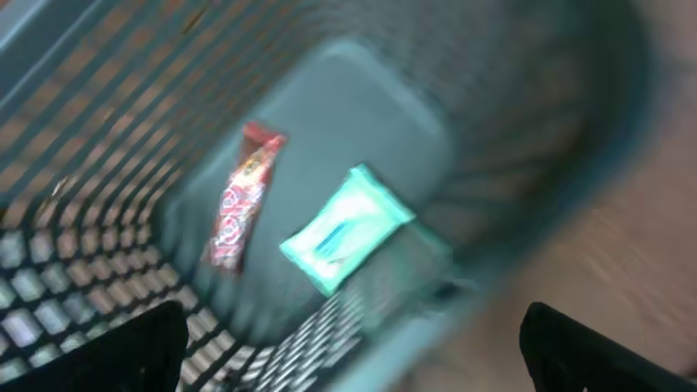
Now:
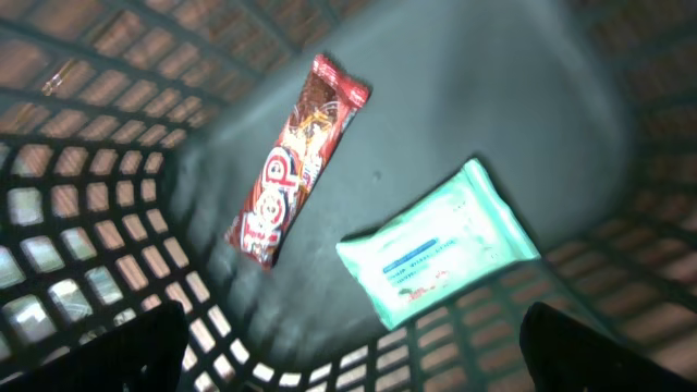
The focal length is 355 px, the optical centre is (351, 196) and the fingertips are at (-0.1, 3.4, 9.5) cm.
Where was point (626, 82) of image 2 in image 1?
[434, 101]
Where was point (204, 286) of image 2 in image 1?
[192, 296]
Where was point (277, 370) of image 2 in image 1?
[257, 348]
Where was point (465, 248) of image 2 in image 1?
[363, 224]
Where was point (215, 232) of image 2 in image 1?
[195, 257]
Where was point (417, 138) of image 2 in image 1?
[321, 160]
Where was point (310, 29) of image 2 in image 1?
[237, 109]
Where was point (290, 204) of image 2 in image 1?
[242, 224]
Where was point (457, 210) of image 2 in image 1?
[353, 200]
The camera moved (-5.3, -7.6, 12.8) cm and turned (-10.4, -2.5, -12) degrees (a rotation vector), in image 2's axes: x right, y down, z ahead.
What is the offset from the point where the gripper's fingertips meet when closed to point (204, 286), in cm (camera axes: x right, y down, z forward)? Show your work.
Same point in image 1: (192, 296)
Lens distortion: small
With the camera's turn undone = (192, 296) rotated by (10.4, 2.5, 12) degrees = (204, 197)
Parallax in y = 197 - 286 = -89 px
Pixels from centre = 197 - 196 = 1 px
Depth = (focal length * move down - pixels from centre * move ahead) / parallax = (355 * (-7.6) - 1 * 12.8) / (-89) = (-2698 - 12.8) / (-89) = -2710.8 / (-89) = 30.5 cm
Right of the camera = (x - centre x) * depth / focal length = (204 - 351) * 30.5 / 355 = -12.6 cm
Down from the camera = (y - centre y) * depth / focal length = (286 - 196) * 30.5 / 355 = 7.7 cm
From the fingertips = (right, down, depth) - fingertips = (-12.6, 7.7, 30.5) - (-0.1, 3.4, 9.5) = (-12.5, 4.3, 21.0) cm
Between the fingers? no
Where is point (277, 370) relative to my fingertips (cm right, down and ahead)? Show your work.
Same point in image 1: (257, 348)
Lens distortion: small
With the camera's turn undone = (257, 348) rotated by (10.4, 2.5, 12) degrees = (257, 256)
Parallax in y = 256 - 370 = -114 px
Pixels from centre = 256 - 196 = 60 px
Depth = (focal length * move down - pixels from centre * move ahead) / parallax = (355 * (-7.6) - 60 * 12.8) / (-114) = (-2698 - 768) / (-114) = -3466 / (-114) = 30.4 cm
Right of the camera = (x - centre x) * depth / focal length = (277 - 351) * 30.4 / 355 = -6.3 cm
Down from the camera = (y - centre y) * depth / focal length = (370 - 196) * 30.4 / 355 = 14.9 cm
From the fingertips = (right, down, depth) - fingertips = (-6.3, 14.9, 30.4) - (-0.1, 3.4, 9.5) = (-6.2, 11.5, 20.9) cm
Between the fingers? no
